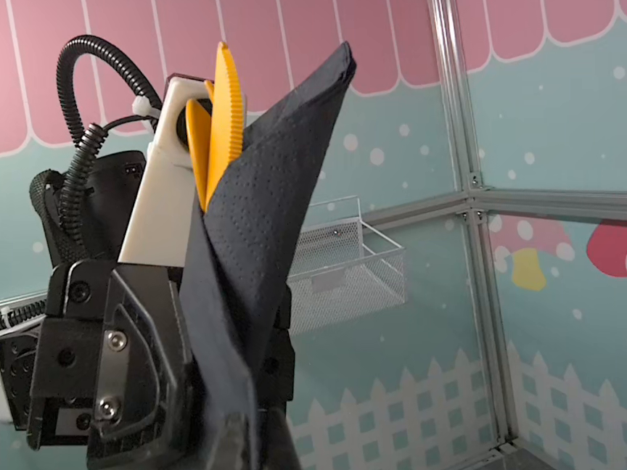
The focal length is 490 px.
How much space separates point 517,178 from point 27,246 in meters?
0.79

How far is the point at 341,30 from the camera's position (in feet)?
2.73

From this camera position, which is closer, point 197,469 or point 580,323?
point 197,469

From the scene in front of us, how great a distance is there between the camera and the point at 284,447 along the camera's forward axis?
86 millimetres

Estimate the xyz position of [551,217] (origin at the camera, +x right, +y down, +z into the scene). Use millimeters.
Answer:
(371, -32, 825)

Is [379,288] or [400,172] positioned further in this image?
[400,172]

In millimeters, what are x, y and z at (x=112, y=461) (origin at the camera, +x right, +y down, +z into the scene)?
(-64, 65, 155)

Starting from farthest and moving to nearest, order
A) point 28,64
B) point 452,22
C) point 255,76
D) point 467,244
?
point 467,244 > point 452,22 > point 255,76 > point 28,64

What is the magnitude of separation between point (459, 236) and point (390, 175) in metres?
0.18

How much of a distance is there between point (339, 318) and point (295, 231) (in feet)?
2.10

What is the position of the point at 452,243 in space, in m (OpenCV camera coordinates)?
(0.252, 0.007, 0.956)

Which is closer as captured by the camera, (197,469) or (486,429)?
(197,469)

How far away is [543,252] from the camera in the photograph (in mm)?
856

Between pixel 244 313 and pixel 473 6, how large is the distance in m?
0.89

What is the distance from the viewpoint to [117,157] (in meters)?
0.26

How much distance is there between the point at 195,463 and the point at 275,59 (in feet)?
2.46

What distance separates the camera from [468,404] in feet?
3.29

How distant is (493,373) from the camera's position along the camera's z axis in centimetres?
99.5

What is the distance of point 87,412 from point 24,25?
2.172 feet

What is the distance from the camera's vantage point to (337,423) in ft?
2.95

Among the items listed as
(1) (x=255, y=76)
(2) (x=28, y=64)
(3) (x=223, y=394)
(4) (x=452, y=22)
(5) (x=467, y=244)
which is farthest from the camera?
(5) (x=467, y=244)

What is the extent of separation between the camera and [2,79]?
24.95 inches

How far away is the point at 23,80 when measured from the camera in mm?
645
